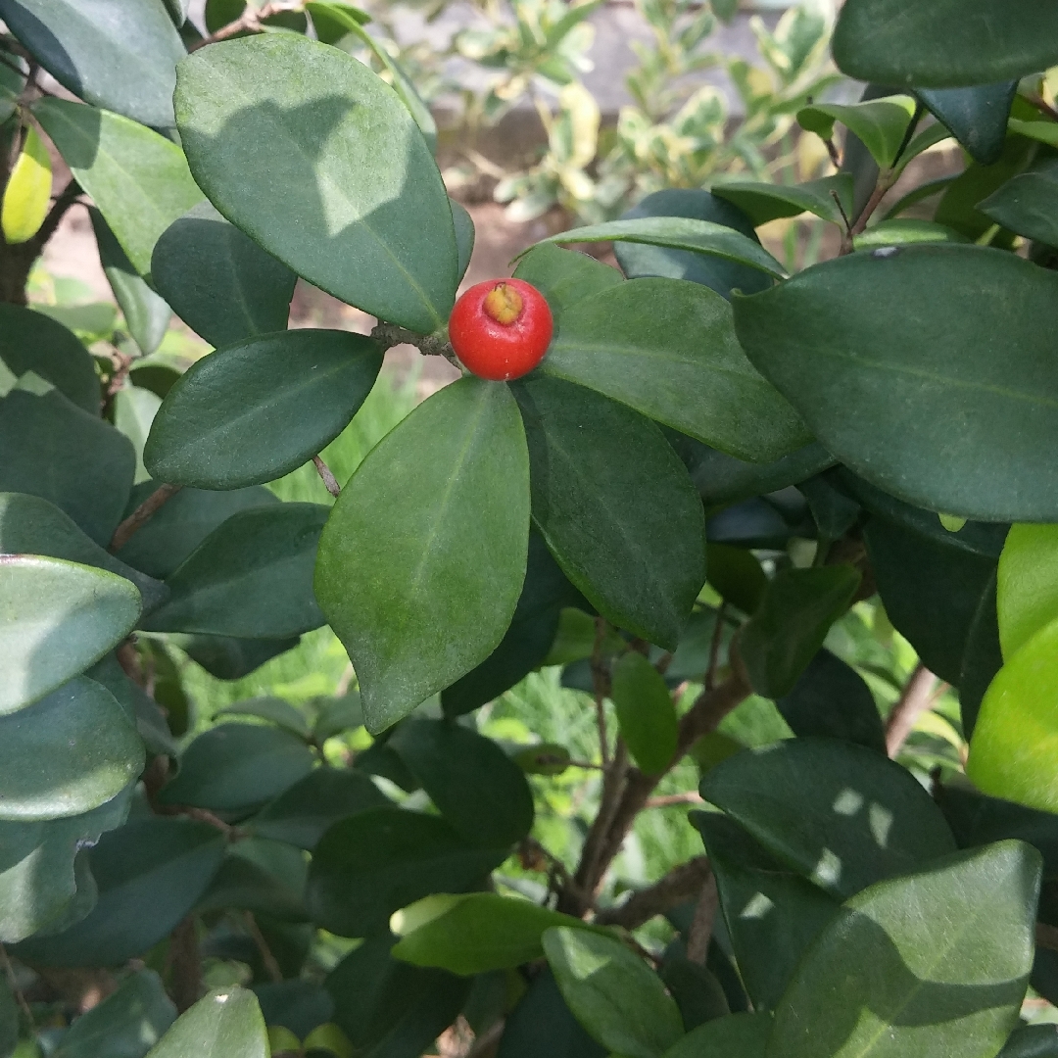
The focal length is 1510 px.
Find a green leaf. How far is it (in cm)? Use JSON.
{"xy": [430, 546], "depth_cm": 14.2}
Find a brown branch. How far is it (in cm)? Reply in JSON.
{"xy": [659, 895], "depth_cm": 24.0}
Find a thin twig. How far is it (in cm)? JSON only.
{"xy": [141, 515], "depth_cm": 17.9}
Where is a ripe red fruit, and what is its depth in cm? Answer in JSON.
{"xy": [501, 329], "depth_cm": 14.4}
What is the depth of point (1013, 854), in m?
0.138
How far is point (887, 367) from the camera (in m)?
0.128
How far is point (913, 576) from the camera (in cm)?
17.8
